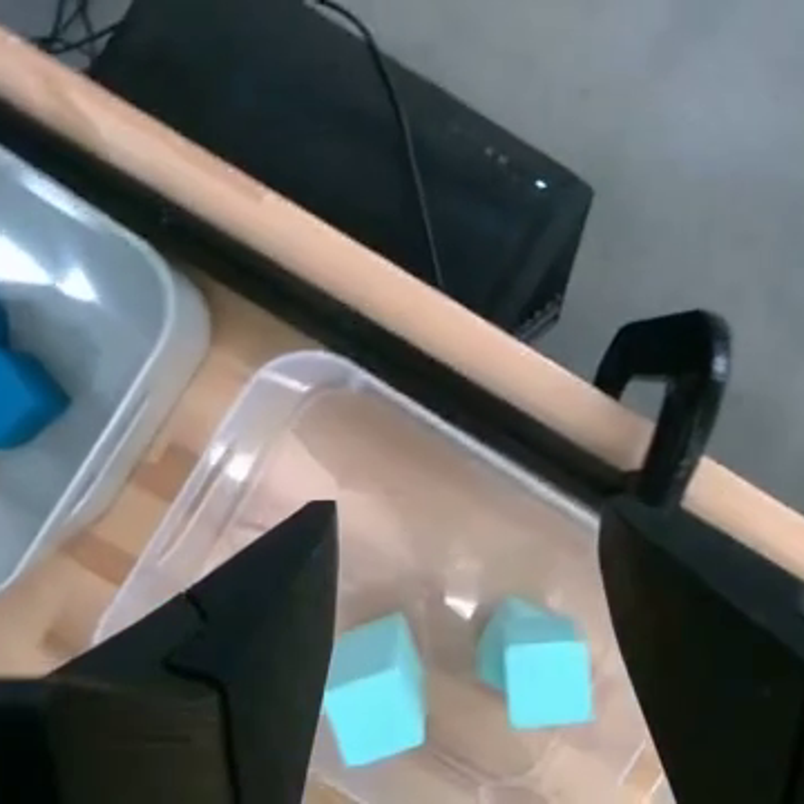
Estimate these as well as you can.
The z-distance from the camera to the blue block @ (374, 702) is 25.9 cm.
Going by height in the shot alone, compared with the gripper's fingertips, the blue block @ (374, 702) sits lower.
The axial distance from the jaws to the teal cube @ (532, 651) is 11.5 cm.
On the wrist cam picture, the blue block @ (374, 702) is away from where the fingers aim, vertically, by 13.5 cm down.
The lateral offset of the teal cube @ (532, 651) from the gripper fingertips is 3.3 cm to the right.
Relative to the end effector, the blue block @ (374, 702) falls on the left.
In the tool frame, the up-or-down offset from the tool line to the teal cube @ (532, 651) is 11.7 cm down.
